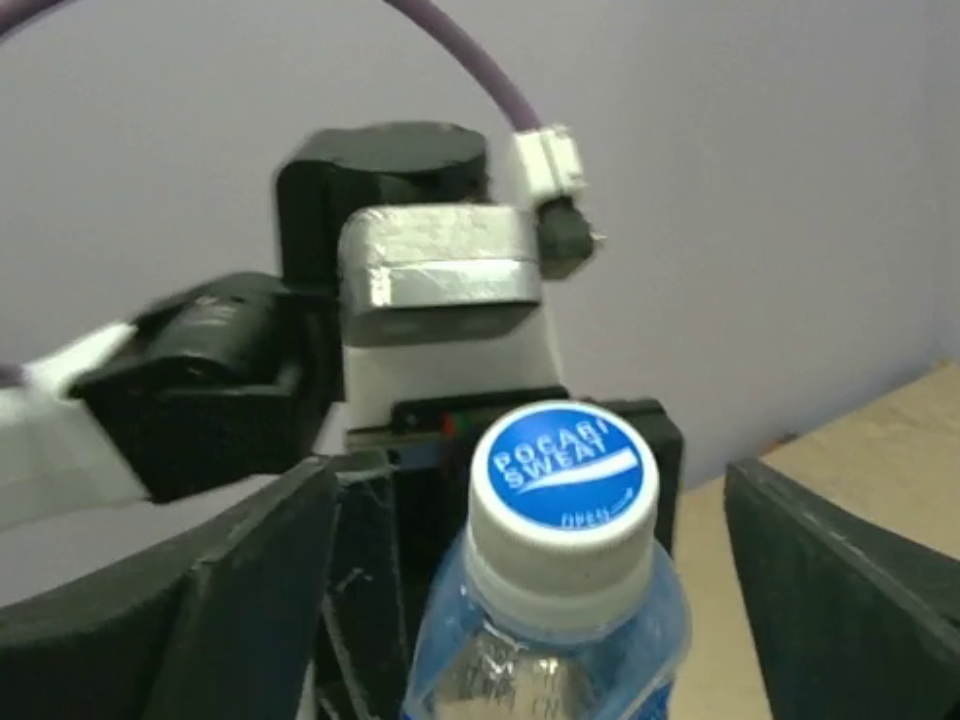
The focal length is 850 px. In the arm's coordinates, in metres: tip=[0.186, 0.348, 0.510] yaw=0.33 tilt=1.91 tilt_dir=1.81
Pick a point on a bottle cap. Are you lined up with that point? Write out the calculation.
Bottle cap: pixel (562, 475)
Spot straight below the gripper: (530, 480)
Gap right in the image: about 0.007 m
Gap up in the image: about -0.012 m
Image right, in the arm's axes = (cos(yaw), sin(yaw)) = (cos(0.33), sin(0.33)) = (0.946, 0.324)
Image up, in the arm's axes = (-sin(yaw), cos(yaw)) = (-0.324, 0.946)
Move = gap right * image right + gap up * image up = 0.007 * (0.946, 0.324) + (-0.012) * (-0.324, 0.946) = (0.011, -0.009) m
Goal = tip + move = (0.186, 0.348) + (0.011, -0.009) = (0.197, 0.339) m
Length of the move = sqrt(0.011^2 + (-0.009)^2) = 0.014 m
Lined up (within 0.02 m)? 0.014 < 0.02, so yes
